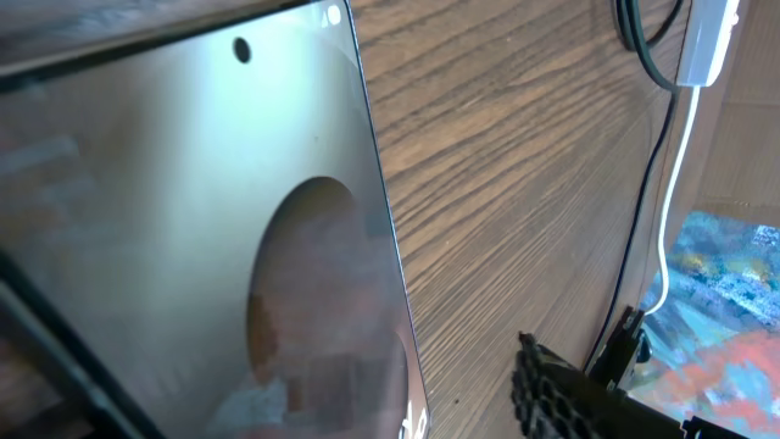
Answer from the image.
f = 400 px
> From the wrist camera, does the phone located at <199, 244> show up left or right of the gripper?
left
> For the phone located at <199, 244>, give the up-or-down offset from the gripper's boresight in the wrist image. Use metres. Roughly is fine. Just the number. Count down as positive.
-0.03
